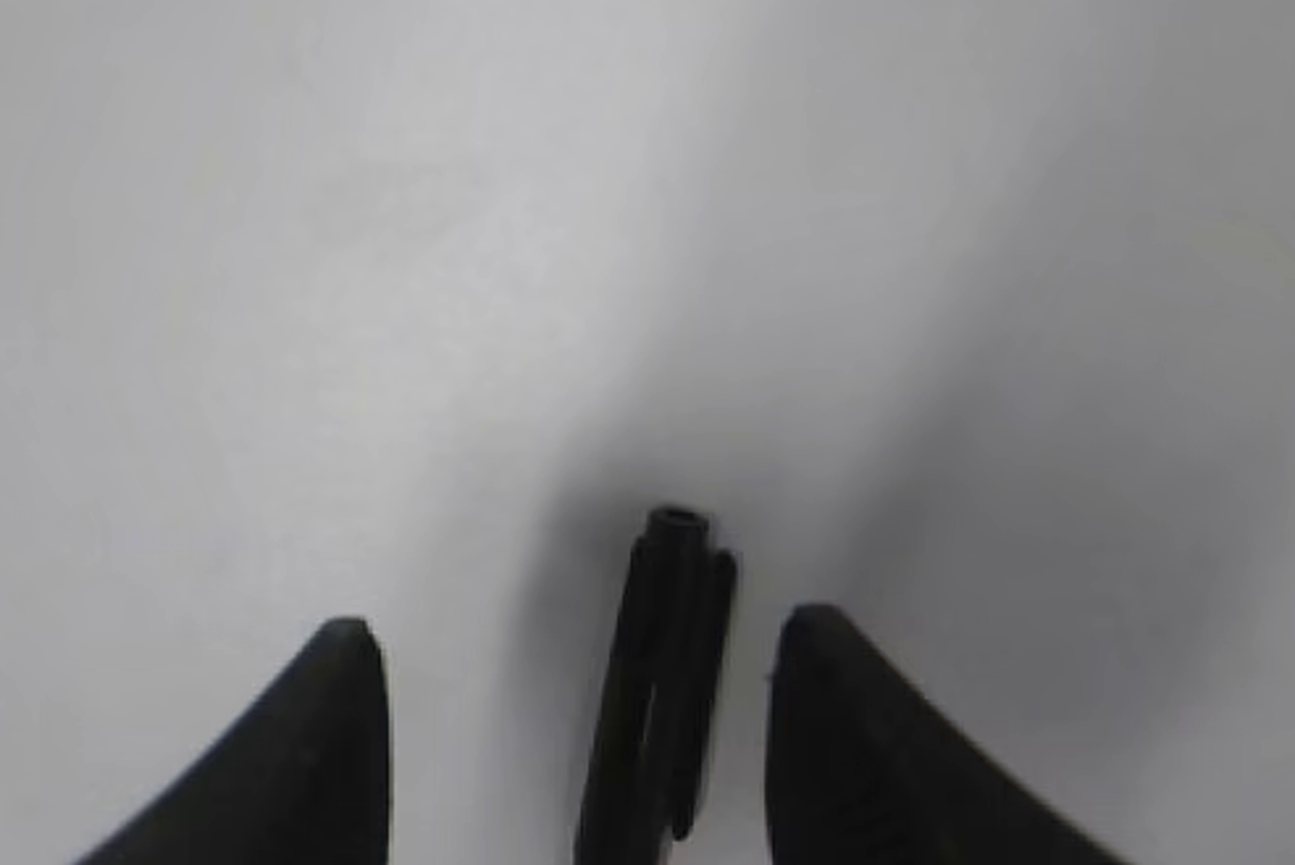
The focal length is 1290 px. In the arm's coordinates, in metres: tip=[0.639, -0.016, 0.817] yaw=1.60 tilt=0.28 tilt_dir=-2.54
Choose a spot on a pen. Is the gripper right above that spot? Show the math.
Pen: pixel (642, 779)
Going straight down, the gripper lands at: (618, 598)
Error right in the picture ≈ 0.003 m
Error up in the picture ≈ -0.023 m
Picture right, in the arm's axes = (cos(yaw), sin(yaw)) = (cos(1.60), sin(1.60)) = (-0.029, 1.000)
Picture up, in the arm's axes = (-sin(yaw), cos(yaw)) = (-1.000, -0.029)
Move = error right · picture right + error up · picture up = 0.003 · (-0.029, 1.000) + (-0.023) · (-1.000, -0.029) = (0.023, 0.004) m
Goal = tip + move = (0.639, -0.016) + (0.023, 0.004) = (0.662, -0.012) m
Length of the move = √(0.023² + 0.004²) = 0.023 m
Lined up (within 0.02 m)? 0.023 ≥ 0.02, so no
